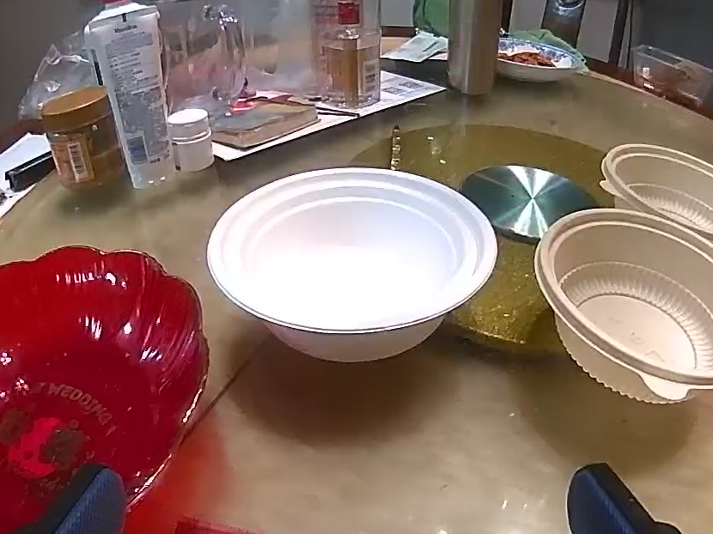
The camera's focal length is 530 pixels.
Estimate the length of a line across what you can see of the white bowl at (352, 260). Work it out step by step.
Actual span ≈ 14.2 cm
Edge pixels: (208, 264), (493, 264)
Span in pixels = 493 - 208 = 285 px
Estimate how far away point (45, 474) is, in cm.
22.3
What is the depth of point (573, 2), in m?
1.255
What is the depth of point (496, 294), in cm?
33.7
